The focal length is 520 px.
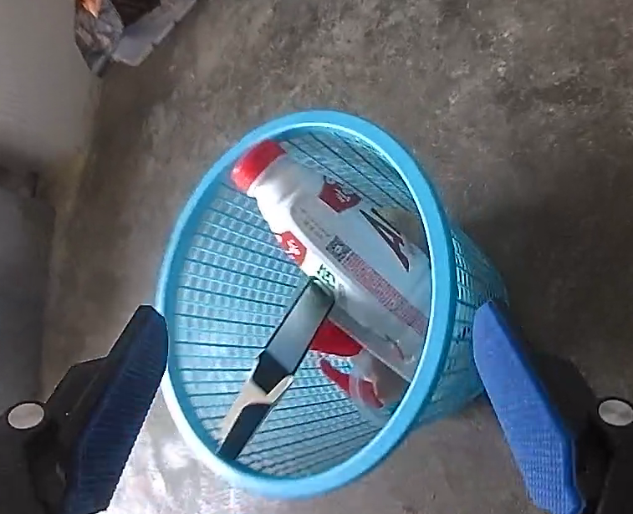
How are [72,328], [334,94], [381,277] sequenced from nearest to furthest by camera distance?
[381,277], [334,94], [72,328]

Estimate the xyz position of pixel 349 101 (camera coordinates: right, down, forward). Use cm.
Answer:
(4.1, -19.0, 61.0)

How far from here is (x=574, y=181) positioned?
1.364 feet

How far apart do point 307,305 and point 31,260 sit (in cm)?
102.4

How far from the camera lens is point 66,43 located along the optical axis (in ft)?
3.590

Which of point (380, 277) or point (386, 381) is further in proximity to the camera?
point (386, 381)

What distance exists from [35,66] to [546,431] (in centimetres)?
127.9

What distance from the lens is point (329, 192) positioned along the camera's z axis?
0.336 m

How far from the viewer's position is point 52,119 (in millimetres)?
1075

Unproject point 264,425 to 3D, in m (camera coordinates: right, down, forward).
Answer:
(-0.039, 0.129, 0.375)

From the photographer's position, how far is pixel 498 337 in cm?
10.8

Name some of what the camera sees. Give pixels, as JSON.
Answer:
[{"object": "basket", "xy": [431, 267]}]

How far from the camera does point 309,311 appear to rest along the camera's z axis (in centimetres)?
33.6

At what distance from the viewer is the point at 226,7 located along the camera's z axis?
2.790 feet

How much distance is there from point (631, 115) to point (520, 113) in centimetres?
11.4

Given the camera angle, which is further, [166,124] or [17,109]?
[17,109]

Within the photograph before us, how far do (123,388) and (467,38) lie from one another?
1.757 ft

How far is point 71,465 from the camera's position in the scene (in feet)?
0.248
